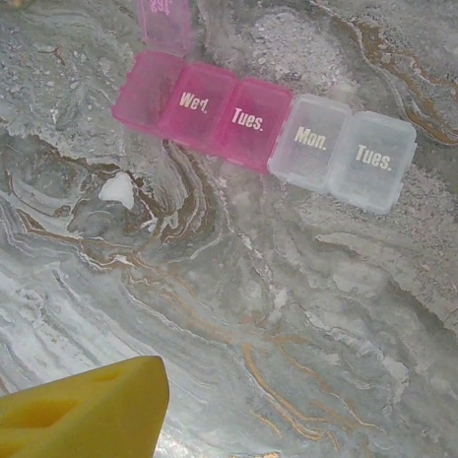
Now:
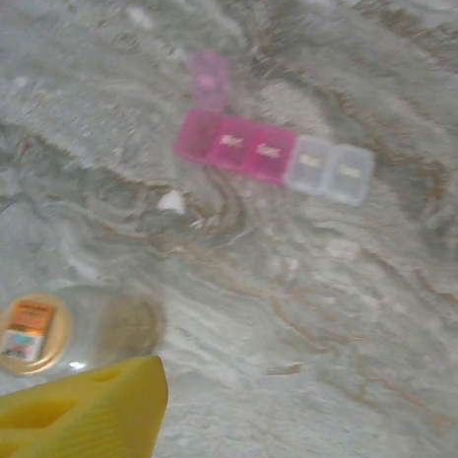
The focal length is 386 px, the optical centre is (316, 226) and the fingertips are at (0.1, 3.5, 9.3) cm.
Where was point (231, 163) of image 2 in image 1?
[194, 138]
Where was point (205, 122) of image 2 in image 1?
[159, 73]
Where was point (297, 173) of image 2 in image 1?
[291, 158]
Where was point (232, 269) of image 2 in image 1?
[192, 296]
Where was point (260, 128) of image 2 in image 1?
[239, 84]
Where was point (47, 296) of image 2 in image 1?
out of view
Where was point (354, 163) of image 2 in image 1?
[382, 145]
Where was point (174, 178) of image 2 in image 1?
[124, 156]
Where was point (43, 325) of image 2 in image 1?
out of view
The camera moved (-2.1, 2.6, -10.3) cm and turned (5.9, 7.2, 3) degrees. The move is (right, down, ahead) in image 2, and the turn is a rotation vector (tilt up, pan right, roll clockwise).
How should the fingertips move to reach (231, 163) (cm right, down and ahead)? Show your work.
In image 1: (194, 138)
Lens distortion: small
With the camera's turn undone = (194, 138) rotated by (-5.9, -7.2, -3) degrees = (137, 184)
Shift in x = 137 - 231 = -94 px
Pixels from centre = 137 - 316 = -179 px
Depth = (focal length * move right - pixels from centre * move ahead) / shift = (386 * (-2.1) - (-179) * (-10.3)) / (-94) = (-810.6 - 1843.7) / (-94) = -2654.3 / (-94) = 28.2 cm
Right of the camera = (x - centre x) * depth / focal length = (231 - 316) * 28.2 / 386 = -6.2 cm
Down from the camera = (y - centre y) * depth / focal length = (163 - 226) * 28.2 / 386 = -4.6 cm
Offset = (right, down, depth) - fingertips = (-6.2, -4.6, 28.2) - (0.1, 3.5, 9.3) = (-6.3, -8.1, 18.9) cm
Is that point where the fingertips would close? no
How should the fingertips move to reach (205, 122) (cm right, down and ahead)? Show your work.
In image 1: (159, 73)
Lens distortion: small
With the camera's turn undone = (159, 73) rotated by (-5.9, -7.2, -3) degrees = (99, 119)
Shift in x = 99 - 205 = -106 px
Pixels from centre = 99 - 316 = -217 px
Depth = (focal length * move right - pixels from centre * move ahead) / shift = (386 * (-2.1) - (-217) * (-10.3)) / (-106) = (-810.6 - 2235.1) / (-106) = -3045.7 / (-106) = 28.7 cm
Right of the camera = (x - centre x) * depth / focal length = (205 - 316) * 28.7 / 386 = -8.3 cm
Down from the camera = (y - centre y) * depth / focal length = (122 - 226) * 28.7 / 386 = -7.7 cm
Offset = (right, down, depth) - fingertips = (-8.3, -7.7, 28.7) - (0.1, 3.5, 9.3) = (-8.4, -11.2, 19.4) cm
Is that point where the fingertips would close? no
